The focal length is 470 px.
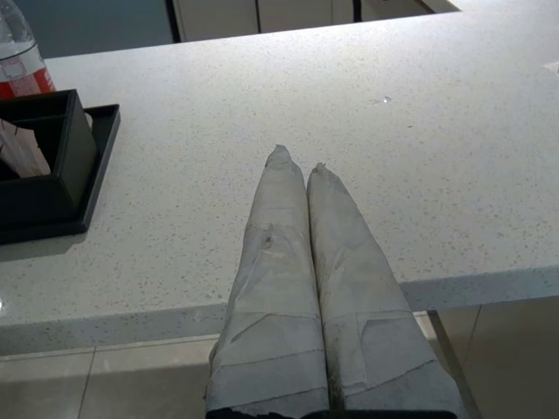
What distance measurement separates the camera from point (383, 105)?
1.802 feet

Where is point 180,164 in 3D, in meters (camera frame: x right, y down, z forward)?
(-0.106, -0.048, 0.492)

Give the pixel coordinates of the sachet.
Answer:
(19,146)

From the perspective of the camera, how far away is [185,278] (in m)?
0.367

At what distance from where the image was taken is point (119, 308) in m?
0.352

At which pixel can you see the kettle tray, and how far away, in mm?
(99,161), 498 mm

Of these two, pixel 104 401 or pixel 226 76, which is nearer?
pixel 226 76

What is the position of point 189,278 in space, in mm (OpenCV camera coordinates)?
(-73, 55, 368)

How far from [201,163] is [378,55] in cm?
32.8

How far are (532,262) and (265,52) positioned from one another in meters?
0.501

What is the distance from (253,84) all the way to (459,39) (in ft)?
1.024

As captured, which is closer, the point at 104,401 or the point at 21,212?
the point at 21,212

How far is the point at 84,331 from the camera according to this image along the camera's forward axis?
355mm

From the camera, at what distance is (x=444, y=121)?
50.9cm

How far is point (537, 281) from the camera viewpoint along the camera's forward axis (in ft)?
1.161

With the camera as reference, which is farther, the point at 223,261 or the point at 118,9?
the point at 118,9

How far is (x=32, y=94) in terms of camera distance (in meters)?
0.509

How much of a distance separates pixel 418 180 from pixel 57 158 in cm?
32.8

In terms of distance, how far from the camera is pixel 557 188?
409 millimetres
